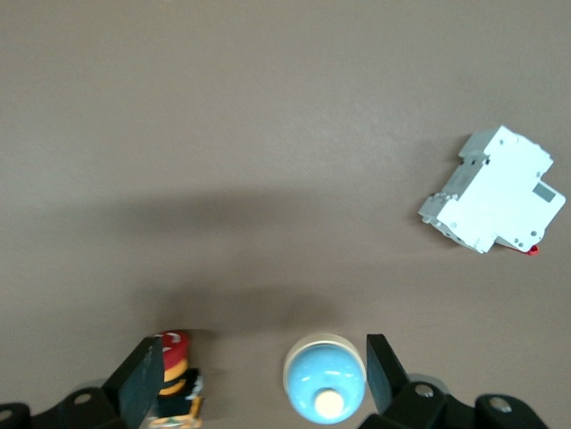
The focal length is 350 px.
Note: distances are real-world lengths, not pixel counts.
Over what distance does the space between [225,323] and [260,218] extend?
89mm

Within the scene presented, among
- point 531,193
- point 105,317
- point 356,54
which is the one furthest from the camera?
point 105,317

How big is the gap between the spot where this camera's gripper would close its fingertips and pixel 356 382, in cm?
11.8

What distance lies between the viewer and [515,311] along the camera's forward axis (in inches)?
10.72

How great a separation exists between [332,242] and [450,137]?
4.65 inches

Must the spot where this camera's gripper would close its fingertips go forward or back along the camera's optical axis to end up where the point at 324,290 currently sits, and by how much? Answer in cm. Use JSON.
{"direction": "forward", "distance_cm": 10.7}

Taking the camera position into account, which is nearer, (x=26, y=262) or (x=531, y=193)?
(x=531, y=193)

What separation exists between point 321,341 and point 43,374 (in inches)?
8.98

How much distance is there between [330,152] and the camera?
0.258 m

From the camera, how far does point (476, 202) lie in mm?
228

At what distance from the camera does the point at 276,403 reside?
0.927 ft

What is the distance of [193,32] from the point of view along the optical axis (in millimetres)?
248

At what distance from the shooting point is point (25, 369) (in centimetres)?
27.8

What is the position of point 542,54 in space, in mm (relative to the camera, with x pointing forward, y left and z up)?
(249, -185, 117)

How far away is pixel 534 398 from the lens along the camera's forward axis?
0.281 m

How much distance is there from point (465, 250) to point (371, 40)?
0.568 ft

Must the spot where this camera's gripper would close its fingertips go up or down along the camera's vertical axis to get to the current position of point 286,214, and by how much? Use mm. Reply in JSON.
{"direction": "up", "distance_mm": 61}

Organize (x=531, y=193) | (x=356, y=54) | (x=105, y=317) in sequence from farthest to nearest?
(x=105, y=317) > (x=356, y=54) > (x=531, y=193)

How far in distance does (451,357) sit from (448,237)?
9.9 centimetres

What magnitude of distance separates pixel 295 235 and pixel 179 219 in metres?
0.090

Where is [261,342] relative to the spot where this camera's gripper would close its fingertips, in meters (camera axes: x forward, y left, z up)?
(0.113, 0.010, -0.042)

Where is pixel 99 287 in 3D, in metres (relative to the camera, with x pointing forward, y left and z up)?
(0.270, 0.148, -0.056)

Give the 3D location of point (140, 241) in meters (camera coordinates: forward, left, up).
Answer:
(0.266, 0.114, -0.020)

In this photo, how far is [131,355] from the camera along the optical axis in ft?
0.425

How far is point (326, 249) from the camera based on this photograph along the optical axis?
267mm

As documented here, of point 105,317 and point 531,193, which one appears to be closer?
point 531,193
